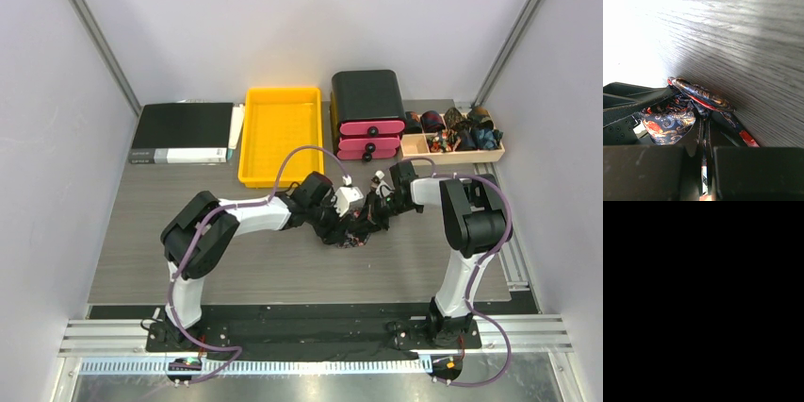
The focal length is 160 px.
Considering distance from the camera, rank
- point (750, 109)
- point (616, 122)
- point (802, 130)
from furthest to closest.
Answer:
point (616, 122), point (750, 109), point (802, 130)

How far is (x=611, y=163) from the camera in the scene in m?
0.032

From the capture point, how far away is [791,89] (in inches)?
2.20

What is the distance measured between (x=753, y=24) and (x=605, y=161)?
0.054m

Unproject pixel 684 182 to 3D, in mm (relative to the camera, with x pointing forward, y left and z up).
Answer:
(45, 5, -22)

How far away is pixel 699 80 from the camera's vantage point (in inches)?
4.66

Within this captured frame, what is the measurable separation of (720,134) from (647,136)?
0.141 metres

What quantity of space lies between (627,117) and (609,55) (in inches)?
25.31

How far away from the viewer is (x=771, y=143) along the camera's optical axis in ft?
0.297

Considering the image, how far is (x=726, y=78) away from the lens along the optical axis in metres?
0.086

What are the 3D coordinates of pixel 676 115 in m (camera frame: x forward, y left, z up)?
(0.135, 0.022, -0.013)

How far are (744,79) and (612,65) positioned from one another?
0.807m

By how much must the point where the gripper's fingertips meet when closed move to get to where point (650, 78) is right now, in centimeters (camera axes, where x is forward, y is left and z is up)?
(15.5, 10.0, 5.8)

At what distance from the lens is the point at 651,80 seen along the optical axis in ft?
1.016

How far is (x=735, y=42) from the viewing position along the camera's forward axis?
0.210ft

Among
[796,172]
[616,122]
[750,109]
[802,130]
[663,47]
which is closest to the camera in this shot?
[796,172]

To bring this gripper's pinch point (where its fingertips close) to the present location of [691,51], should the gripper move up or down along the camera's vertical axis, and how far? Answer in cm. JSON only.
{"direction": "up", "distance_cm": 4.8}

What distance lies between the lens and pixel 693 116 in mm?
133

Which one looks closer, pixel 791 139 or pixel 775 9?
pixel 775 9

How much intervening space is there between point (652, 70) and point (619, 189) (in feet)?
0.738

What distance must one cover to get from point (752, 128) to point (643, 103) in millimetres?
96

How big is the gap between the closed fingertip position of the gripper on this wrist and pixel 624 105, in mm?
79

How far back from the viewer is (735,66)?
7.3 cm

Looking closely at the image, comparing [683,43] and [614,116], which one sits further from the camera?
[614,116]

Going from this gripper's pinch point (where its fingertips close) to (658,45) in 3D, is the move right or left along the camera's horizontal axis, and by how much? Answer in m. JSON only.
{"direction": "left", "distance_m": 0.043}

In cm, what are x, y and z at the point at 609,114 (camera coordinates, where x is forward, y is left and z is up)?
(13.6, 7.7, -1.1)
